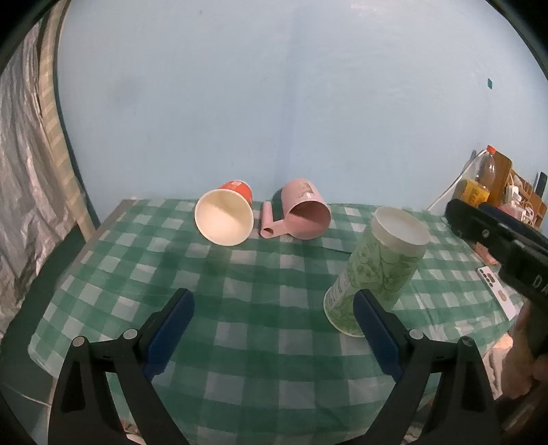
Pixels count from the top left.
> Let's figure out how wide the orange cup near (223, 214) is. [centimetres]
about 8.7 cm
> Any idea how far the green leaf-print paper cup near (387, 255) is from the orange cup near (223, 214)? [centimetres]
about 25.2 cm
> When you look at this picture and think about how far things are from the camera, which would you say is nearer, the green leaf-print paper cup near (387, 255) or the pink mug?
the green leaf-print paper cup
